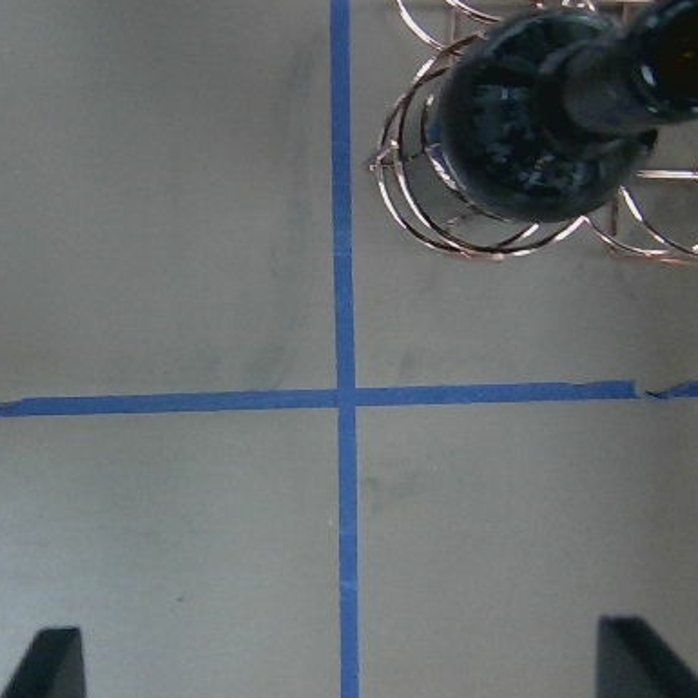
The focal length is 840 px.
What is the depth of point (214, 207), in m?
0.440
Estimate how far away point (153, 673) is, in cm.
46.6
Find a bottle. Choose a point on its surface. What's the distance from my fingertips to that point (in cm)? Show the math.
Where the fingertips would meet: pixel (335, 640), depth ≈ 16.0 cm
Bottle: pixel (552, 107), depth ≈ 24.7 cm
Ahead = object depth − fingertip depth = 24.7 − 16.0 = 8.7 cm
Right of the fingertips ≈ 7.0 cm
Down from the fingertips ≈ -12.4 cm
Total distance = √(ahead² + right² + down²) = √(8.7² + 7.0² + (-12.4)²) = 16.7 cm
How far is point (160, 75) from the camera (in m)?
0.434
